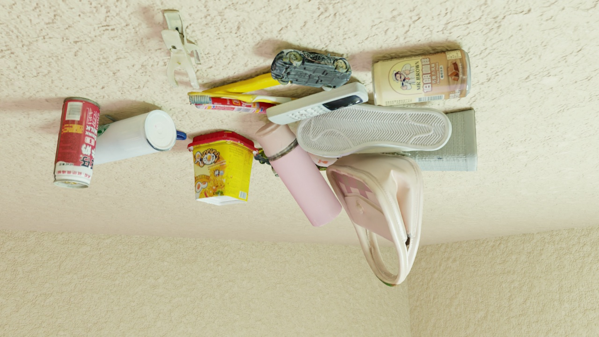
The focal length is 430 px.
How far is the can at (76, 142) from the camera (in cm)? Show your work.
Edges: (82, 97), (70, 187)
True size ≈ 14.0 cm
Size in the image = √((82 − 70)² + (187 − 97)²) = 91 px
Distance = focal length × true size / size in the image = 430 × 14.0 / 91 = 66.2 cm
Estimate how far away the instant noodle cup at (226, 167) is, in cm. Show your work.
Edges: (222, 130), (222, 205)
True size ≈ 14.5 cm
Size in the image = 205 − 130 = 75 px
Distance = focal length × true size / size in the image = 430 × 14.5 / 75 = 83.1 cm
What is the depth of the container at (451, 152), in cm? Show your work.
Edges: (404, 153), (477, 152)
True size ≈ 12.7 cm
Size in the image = √((477 − 404)² + (153 − 152)²) = 73 px
Distance = focal length × true size / size in the image = 430 × 12.7 / 73 = 74.8 cm
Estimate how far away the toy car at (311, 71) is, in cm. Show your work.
Edges: (271, 64), (351, 73)
True size ≈ 10.2 cm
Size in the image = √((351 − 271)² + (73 − 64)²) = 81 px
Distance = focal length × true size / size in the image = 430 × 10.2 / 81 = 54.1 cm
